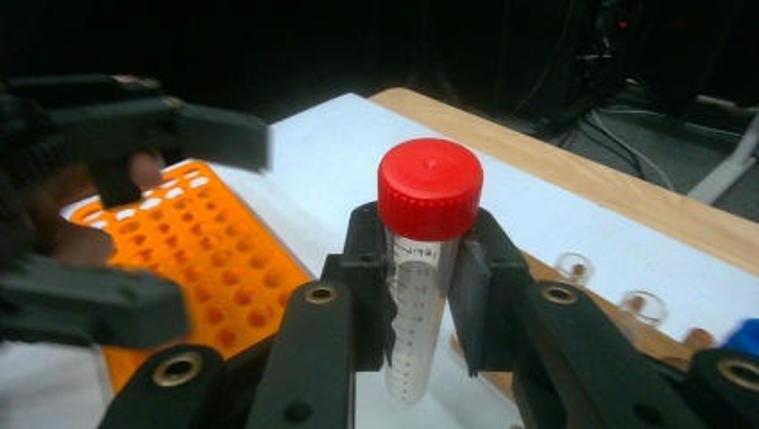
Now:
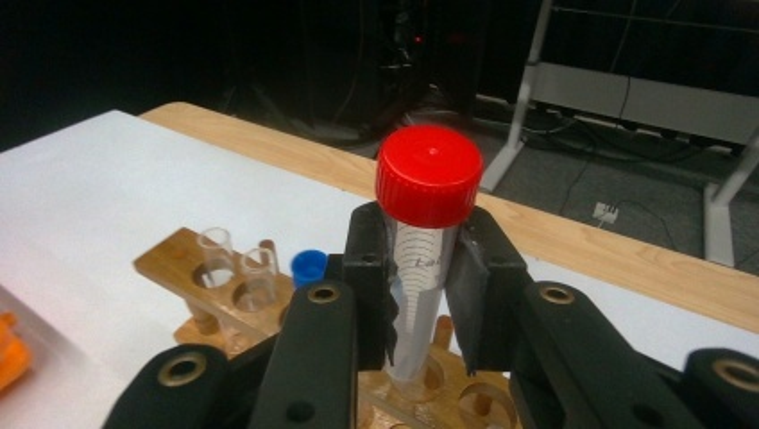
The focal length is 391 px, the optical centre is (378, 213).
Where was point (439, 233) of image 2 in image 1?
moved
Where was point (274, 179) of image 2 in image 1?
[517, 181]
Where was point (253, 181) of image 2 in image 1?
[494, 180]
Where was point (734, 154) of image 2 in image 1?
out of view
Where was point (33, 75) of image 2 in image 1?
[267, 56]
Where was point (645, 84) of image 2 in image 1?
out of view
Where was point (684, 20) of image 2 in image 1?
out of view
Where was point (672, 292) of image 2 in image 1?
out of view
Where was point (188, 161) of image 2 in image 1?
hidden
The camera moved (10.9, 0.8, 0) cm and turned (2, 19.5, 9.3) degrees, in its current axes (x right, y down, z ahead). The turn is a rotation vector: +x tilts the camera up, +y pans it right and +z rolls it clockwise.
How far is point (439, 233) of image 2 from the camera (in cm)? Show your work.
Match in image 1: it moved, so can't triangulate
Depth by eye ≈ 7.7 cm
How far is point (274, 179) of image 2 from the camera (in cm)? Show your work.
Match in image 1: (517, 181)
Lens distortion: small
Corrected for the turn = (517, 181) rotated by (-2, -19.5, -9.3) degrees = (373, 186)
Shift in x = 373 - 274 = 99 px
Pixels from centre = 373 - 378 = -5 px
Depth = (focal length × move right - pixels from centre × move ahead) / shift = (391 × 10.9 - (-5) × 0) / 99 = (4261.9 - 0) / 99 = 4261.9 / 99 = 43.0 cm
